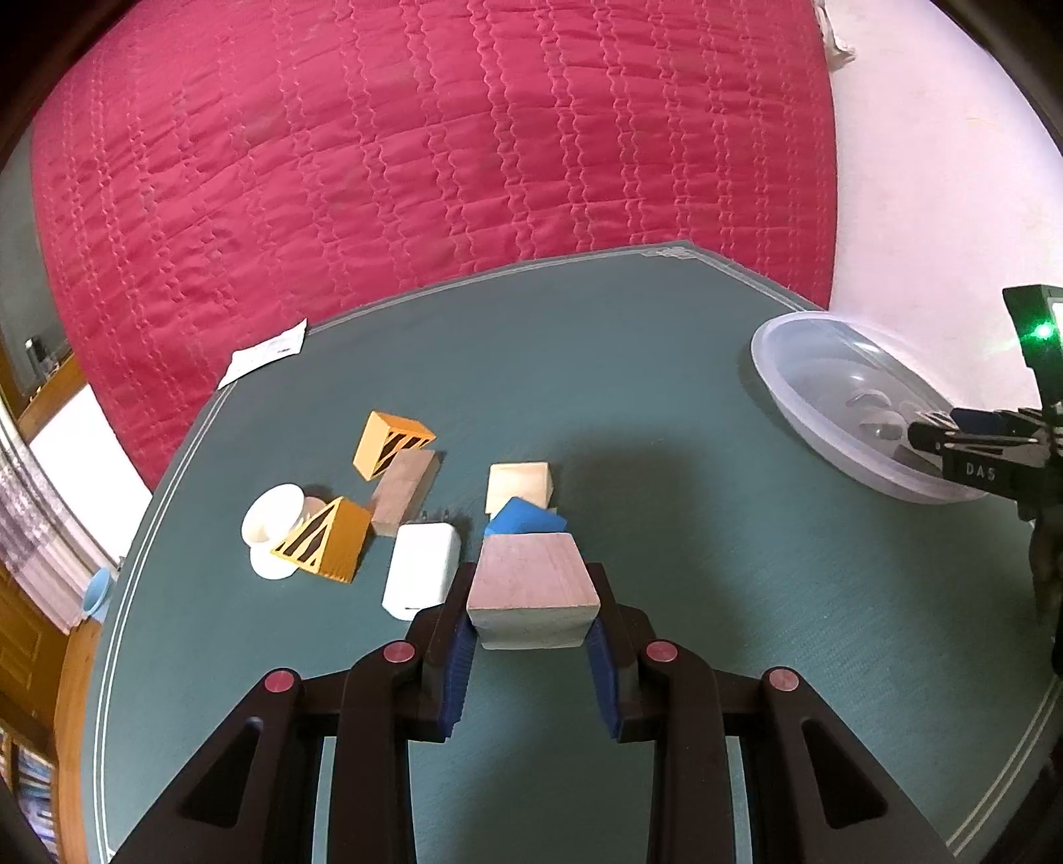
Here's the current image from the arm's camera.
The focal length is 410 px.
Question: Which has the larger depth value, the white paper at (286, 343) or the plain white block at (426, 553)?
Answer: the white paper

Question: Tell me the width of the plain wooden block at (533, 595) in the real world. Roughly is fine.
Answer: approximately 3 cm

